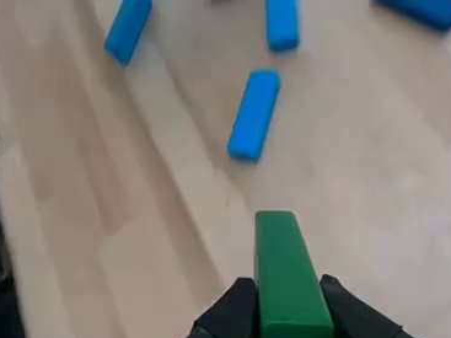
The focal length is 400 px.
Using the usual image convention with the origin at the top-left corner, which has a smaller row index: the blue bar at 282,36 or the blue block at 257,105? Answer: The blue bar.
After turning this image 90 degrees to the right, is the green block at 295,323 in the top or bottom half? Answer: Bottom.
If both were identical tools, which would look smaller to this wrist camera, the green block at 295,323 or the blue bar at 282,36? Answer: The blue bar.
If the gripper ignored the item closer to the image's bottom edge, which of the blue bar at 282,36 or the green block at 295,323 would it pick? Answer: The blue bar.
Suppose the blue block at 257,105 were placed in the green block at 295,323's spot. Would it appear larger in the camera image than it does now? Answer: Yes.
